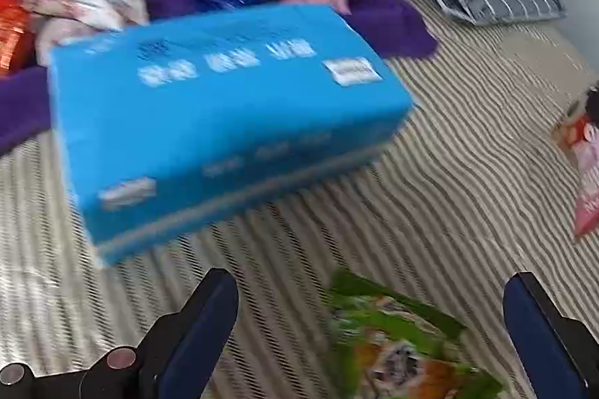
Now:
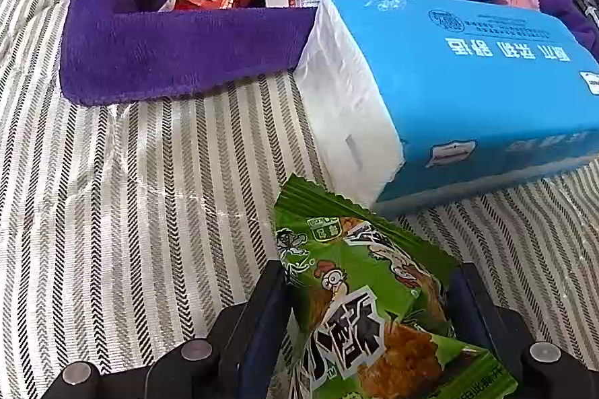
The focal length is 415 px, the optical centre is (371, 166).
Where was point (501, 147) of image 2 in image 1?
[194, 174]
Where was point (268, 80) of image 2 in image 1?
[37, 138]
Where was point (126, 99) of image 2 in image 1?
out of view
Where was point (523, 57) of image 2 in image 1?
[241, 66]
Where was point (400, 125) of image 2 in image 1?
[73, 177]
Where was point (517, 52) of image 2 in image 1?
[234, 62]
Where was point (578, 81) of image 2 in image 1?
[320, 75]
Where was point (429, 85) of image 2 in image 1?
[109, 127]
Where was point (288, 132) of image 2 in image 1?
[55, 183]
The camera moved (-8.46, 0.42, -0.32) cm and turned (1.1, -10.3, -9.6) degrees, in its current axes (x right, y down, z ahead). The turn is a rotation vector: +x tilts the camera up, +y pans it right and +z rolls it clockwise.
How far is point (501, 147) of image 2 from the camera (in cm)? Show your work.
Same point in image 1: (194, 174)
Lens distortion: too large to triangulate
Estimated depth ≈ 14.7 cm
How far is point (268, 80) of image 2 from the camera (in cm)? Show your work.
Same point in image 1: (37, 138)
Lens distortion: too large to triangulate
Estimated depth ≈ 19.7 cm
